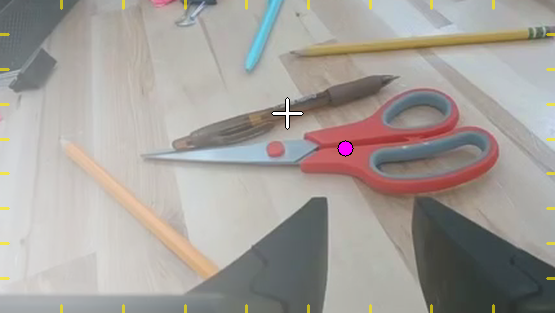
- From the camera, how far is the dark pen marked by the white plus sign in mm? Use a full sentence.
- The distance between the lens and the dark pen marked by the white plus sign is 260 mm.
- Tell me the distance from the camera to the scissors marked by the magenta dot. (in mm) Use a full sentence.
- The scissors marked by the magenta dot appears at a camera distance of 229 mm.
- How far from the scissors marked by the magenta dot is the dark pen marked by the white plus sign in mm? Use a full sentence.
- The distance separating the dark pen marked by the white plus sign and the scissors marked by the magenta dot is roughly 49 mm.
